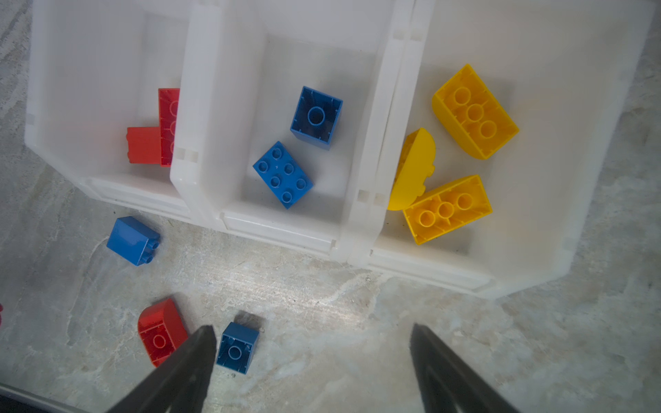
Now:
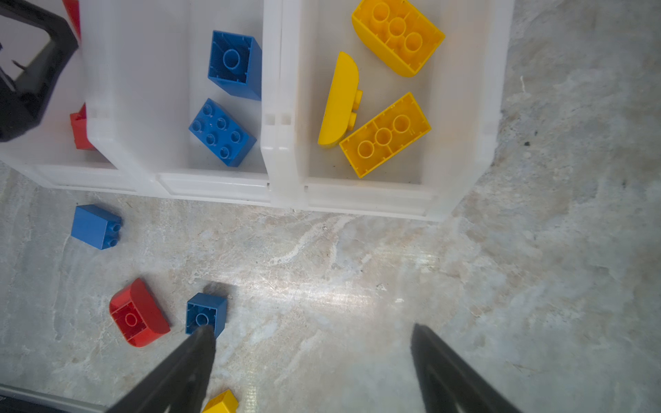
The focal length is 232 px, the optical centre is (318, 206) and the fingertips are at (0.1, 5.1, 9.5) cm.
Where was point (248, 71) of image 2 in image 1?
[331, 131]
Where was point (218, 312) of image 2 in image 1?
[253, 347]
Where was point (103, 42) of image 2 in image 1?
[205, 90]
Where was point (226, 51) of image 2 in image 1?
[312, 108]
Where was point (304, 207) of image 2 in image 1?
[362, 266]
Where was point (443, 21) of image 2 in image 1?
[516, 113]
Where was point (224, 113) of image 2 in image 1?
[291, 158]
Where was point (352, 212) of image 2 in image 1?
[406, 276]
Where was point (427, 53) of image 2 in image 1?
[499, 142]
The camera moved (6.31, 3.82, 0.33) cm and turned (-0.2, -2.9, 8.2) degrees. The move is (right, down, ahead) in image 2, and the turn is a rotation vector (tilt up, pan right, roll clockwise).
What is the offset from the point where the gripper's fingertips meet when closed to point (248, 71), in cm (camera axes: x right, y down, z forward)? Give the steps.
In image 1: (331, 131)
Lens distortion: small
Without the rotation = (331, 131) rotated by (0.2, 2.9, -8.2) degrees = (332, 128)
Disparity in x = 332 - 248 = 84 px
Pixels from centre = 332 - 318 = 14 px
Depth = (focal length × move right - pixels from centre × move ahead) / disparity = (232 × 6.31 - 14 × 0.33) / 84 = (1463.92 - 4.62) / 84 = 1459.3 / 84 = 17.4 cm
Right of the camera ≈ -5.3 cm
Down from the camera ≈ -9.4 cm
From the fingertips = (right, down, depth) - fingertips = (-5.3, -9.4, 17.4) - (0.1, 5.1, 9.5) = (-5.4, -14.5, 7.9) cm
Would the fingertips close on that exact spot? no
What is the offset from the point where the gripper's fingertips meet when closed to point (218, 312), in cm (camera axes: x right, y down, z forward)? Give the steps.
In image 1: (253, 347)
Lens distortion: small
Without the rotation = (253, 347) rotated by (0.2, 2.9, -8.2) degrees = (286, 351)
Disparity in x = 286 - 218 = 68 px
Pixels from centre = 286 - 318 = -32 px
Depth = (focal length × move right - pixels from centre × move ahead) / disparity = (232 × 6.31 - (-32) × 0.33) / 68 = (1463.92 - (-10.56)) / 68 = 1474.48 / 68 = 21.7 cm
Right of the camera ≈ -9.3 cm
Down from the camera ≈ 9.2 cm
From the fingertips = (right, down, depth) - fingertips = (-9.3, 9.2, 21.7) - (0.1, 5.1, 9.5) = (-9.4, 4.1, 12.2) cm
Would the fingertips close on that exact spot? no
